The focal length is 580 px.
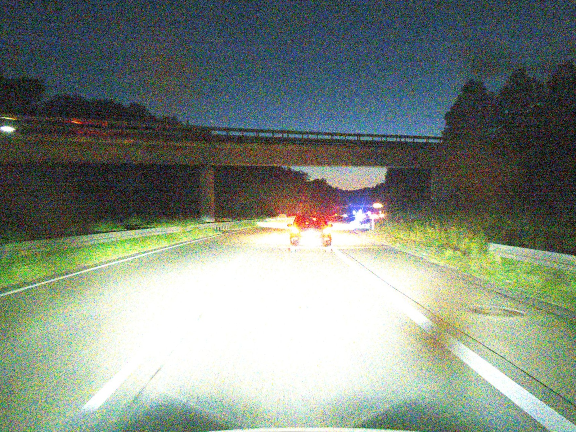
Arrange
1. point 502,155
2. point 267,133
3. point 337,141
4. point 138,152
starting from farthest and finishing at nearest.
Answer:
point 337,141, point 267,133, point 138,152, point 502,155

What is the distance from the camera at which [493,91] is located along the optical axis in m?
65.1

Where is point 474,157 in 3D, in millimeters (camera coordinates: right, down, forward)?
(14058, -4234, 43754)

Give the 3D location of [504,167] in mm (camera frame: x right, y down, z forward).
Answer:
(12210, -2612, 32694)

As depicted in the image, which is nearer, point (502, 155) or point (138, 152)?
point (502, 155)

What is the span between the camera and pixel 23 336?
707cm

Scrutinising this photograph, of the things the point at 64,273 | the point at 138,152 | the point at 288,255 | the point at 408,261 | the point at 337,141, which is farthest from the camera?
the point at 337,141

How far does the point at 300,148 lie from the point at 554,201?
24579 mm

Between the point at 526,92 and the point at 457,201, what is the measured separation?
85.2 ft

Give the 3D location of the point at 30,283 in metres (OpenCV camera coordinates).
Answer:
(-5.36, 1.34, 12.09)

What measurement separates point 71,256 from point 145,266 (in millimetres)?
1948

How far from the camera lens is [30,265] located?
41.7 ft

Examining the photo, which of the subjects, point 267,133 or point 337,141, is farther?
point 337,141

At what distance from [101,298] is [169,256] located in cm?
952

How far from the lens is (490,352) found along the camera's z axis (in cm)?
649

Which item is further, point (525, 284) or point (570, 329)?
point (525, 284)

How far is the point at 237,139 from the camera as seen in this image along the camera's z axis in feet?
150

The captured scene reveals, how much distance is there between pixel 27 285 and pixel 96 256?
528cm

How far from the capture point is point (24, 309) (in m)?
8.98

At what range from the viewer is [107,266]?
15.9 m

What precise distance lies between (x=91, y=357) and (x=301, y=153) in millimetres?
42831

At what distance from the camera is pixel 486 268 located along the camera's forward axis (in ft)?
49.9

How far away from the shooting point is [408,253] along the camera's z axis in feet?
75.2
